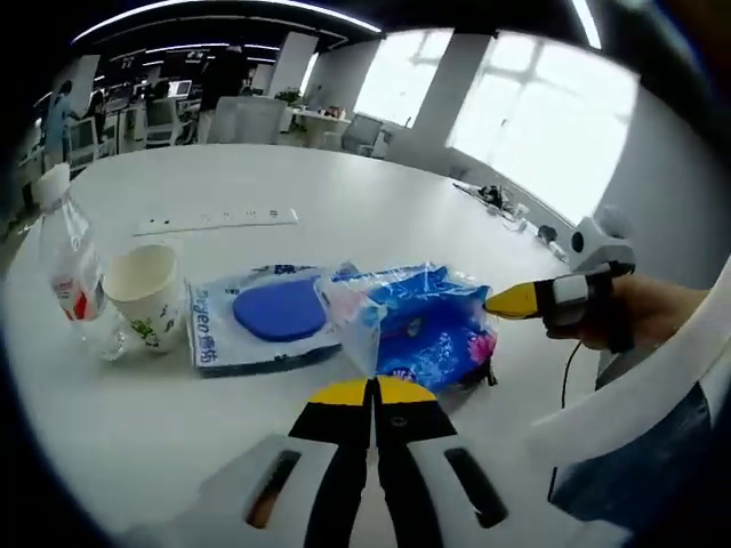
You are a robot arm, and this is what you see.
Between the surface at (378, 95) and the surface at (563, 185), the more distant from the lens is the surface at (378, 95).
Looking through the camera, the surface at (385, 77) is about 292 centimetres away.
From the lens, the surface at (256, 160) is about 59 centimetres away.
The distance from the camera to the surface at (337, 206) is 49 centimetres.
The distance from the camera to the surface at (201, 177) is 42 centimetres.
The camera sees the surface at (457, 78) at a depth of 199 centimetres.
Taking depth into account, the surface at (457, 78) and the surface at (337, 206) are 278 centimetres apart.
